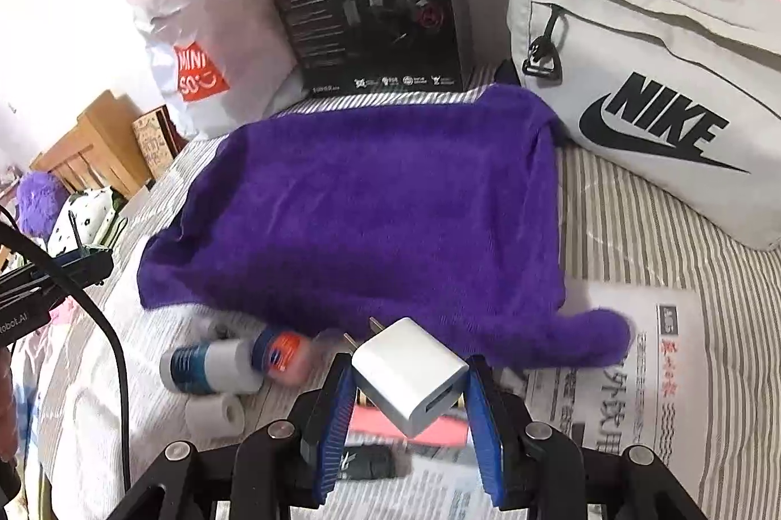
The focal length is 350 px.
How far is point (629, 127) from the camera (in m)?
0.216
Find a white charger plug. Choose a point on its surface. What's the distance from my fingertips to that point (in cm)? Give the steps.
Where the fingertips would meet: pixel (413, 371), depth ≈ 12.9 cm
White charger plug: pixel (414, 379), depth ≈ 10.5 cm
Forward = object depth − fingertip depth = 10.5 − 12.9 = -2.4 cm
Right of the fingertips ≈ 0.0 cm
Down from the fingertips ≈ -0.4 cm
Total distance = √(forward² + right² + down²) = √((-2.4)² + 0.0² + (-0.4)²) = 2.4 cm
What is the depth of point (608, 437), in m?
0.155
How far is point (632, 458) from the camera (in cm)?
6.1
